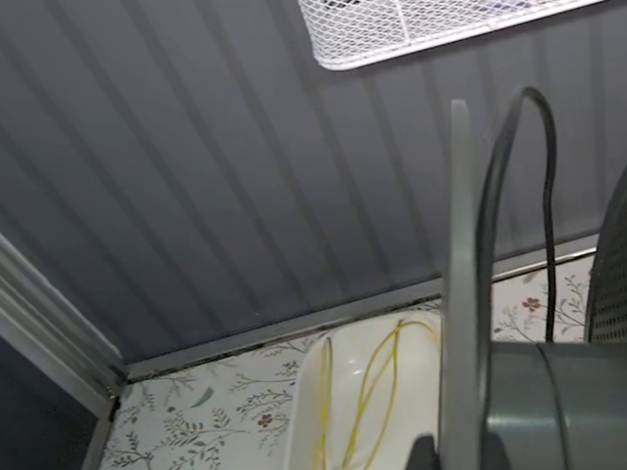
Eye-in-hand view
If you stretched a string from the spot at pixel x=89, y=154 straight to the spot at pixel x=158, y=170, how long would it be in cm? roughly 6.1 centimeters
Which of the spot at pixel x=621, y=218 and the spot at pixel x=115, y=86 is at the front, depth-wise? Closer: the spot at pixel x=621, y=218
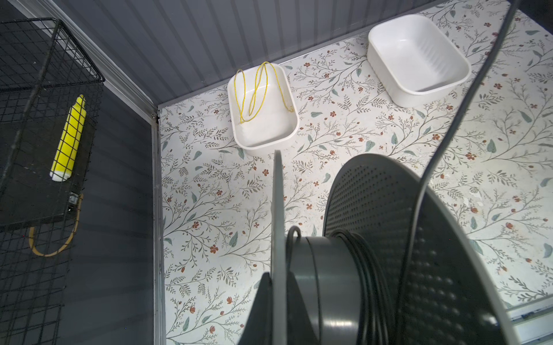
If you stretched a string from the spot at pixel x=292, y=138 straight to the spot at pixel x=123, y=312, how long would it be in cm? roughly 49.2 centimeters
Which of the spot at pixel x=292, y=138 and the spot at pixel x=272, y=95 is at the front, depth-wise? Closer: the spot at pixel x=292, y=138
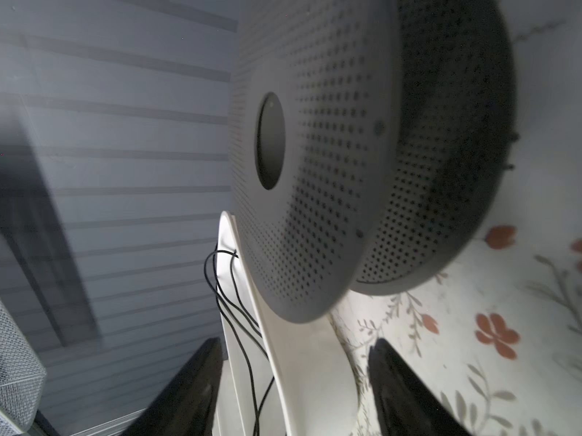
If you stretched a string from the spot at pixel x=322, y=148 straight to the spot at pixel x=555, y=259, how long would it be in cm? roughly 9.1 centimeters
